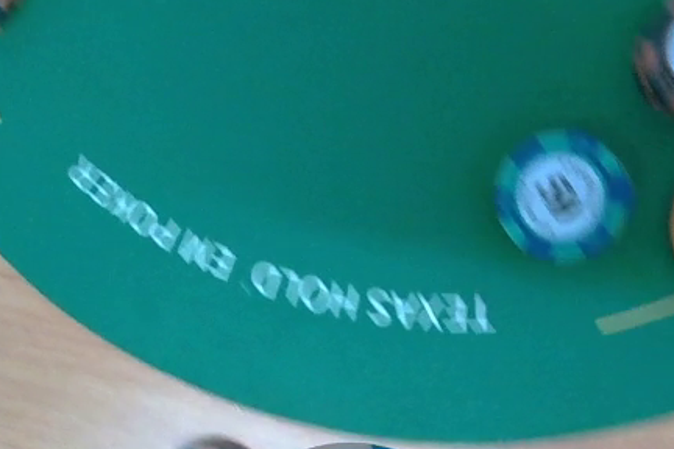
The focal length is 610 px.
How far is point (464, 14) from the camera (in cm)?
20.7
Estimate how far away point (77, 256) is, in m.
0.234
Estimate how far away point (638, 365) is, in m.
0.208
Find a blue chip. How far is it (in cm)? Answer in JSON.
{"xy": [564, 186], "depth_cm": 19.4}
